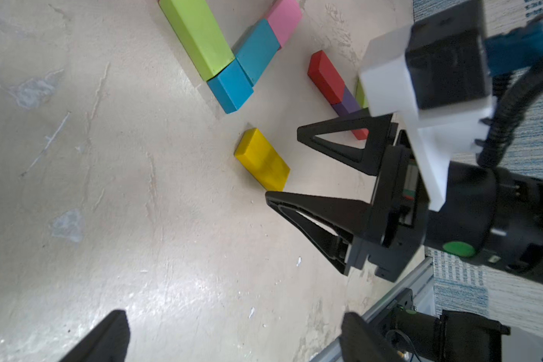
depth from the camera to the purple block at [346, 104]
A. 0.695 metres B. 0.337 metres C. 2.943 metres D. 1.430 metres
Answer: B.
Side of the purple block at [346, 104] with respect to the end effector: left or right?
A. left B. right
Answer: B.
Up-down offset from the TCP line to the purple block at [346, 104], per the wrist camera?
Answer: up 0.017 metres
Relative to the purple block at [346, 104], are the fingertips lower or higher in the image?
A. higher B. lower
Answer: B.
